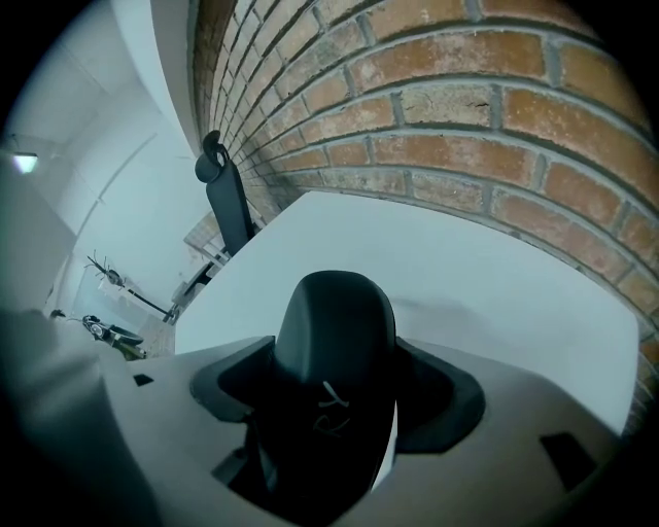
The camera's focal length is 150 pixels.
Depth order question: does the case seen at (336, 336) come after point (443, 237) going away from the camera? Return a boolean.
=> false
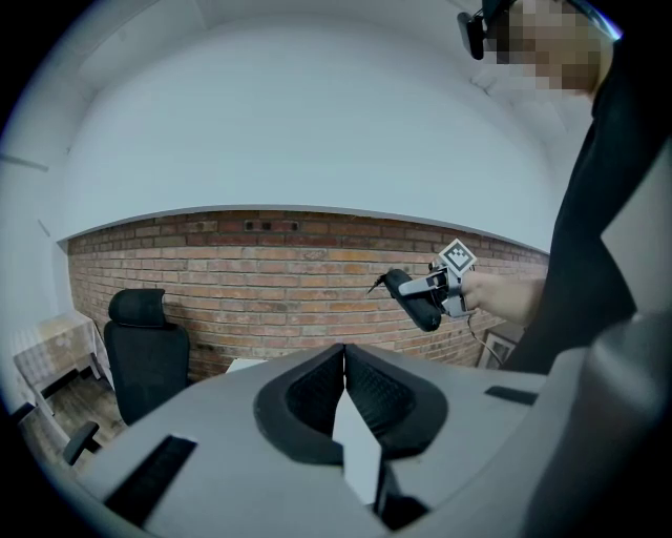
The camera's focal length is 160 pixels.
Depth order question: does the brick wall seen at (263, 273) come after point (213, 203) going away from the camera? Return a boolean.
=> true
